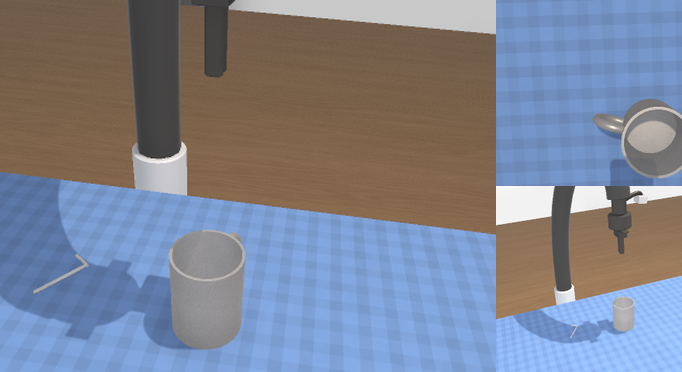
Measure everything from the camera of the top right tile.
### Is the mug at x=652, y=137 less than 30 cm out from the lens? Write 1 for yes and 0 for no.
0

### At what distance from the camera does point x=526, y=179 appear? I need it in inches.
Around 18 in

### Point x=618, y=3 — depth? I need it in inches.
Around 17 in

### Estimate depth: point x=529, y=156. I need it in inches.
Around 18 in

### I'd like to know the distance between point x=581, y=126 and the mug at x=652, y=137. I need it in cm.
Around 10 cm

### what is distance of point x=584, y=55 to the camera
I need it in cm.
Around 44 cm

